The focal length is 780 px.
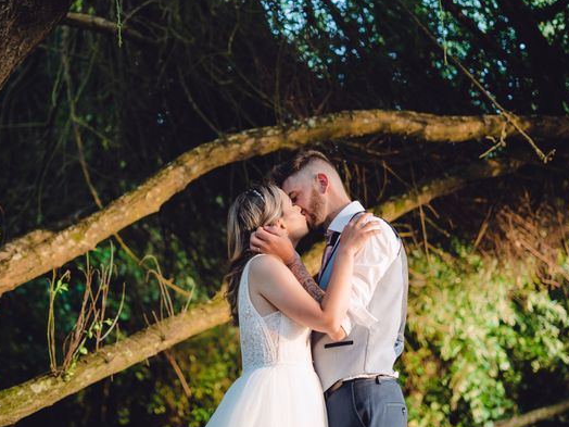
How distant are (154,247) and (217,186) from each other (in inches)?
32.5

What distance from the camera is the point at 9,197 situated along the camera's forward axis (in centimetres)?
647

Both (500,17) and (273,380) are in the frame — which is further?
(500,17)

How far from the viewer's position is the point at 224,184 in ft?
20.2

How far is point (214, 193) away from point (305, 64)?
149cm

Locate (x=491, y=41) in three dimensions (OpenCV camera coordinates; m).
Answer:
(1.35, -1.12, 5.08)

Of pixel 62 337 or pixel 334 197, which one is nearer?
pixel 334 197

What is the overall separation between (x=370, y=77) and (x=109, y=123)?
2.25 meters

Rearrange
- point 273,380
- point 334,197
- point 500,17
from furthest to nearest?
point 500,17
point 334,197
point 273,380

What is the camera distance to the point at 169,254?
658cm

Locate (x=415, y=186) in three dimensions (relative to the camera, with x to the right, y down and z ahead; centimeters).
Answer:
(80, -17, 477)

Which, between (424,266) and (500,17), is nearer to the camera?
(500,17)

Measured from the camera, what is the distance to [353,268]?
9.81 feet

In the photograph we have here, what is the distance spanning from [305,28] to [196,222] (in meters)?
1.95

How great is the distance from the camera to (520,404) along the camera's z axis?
747 centimetres

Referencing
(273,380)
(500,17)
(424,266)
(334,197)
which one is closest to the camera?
(273,380)

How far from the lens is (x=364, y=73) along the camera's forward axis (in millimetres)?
5361

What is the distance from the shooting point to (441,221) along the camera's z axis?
18.8ft

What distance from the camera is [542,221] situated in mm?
5670

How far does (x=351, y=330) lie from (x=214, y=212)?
11.4ft

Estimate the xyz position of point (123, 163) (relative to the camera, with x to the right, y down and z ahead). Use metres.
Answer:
(-1.35, -0.42, 6.49)

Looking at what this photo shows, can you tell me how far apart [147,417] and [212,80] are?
3.64 metres

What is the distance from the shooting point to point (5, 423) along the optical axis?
312cm
